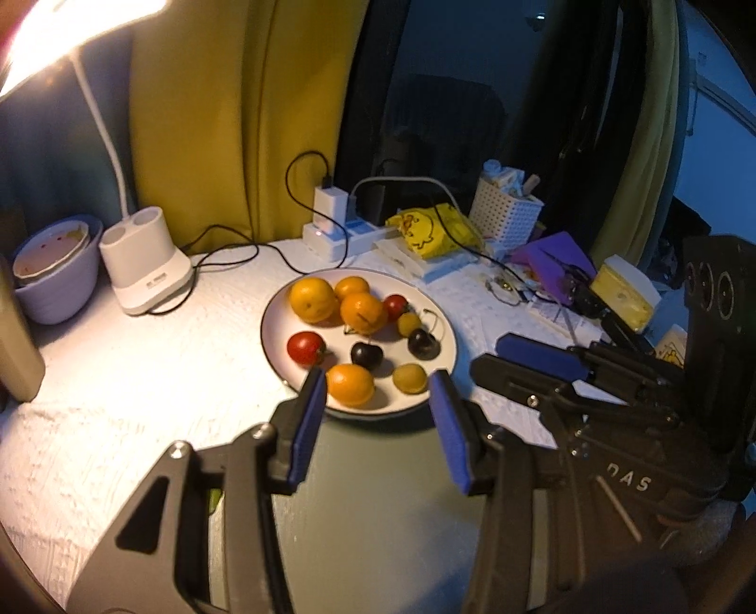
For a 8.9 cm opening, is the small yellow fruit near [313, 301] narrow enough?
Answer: Yes.
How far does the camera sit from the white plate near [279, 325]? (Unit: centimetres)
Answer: 25.3 cm.
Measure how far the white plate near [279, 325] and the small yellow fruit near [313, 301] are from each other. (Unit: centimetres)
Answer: 3.8 cm.
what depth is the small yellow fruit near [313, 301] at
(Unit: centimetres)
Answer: 25.8 cm.
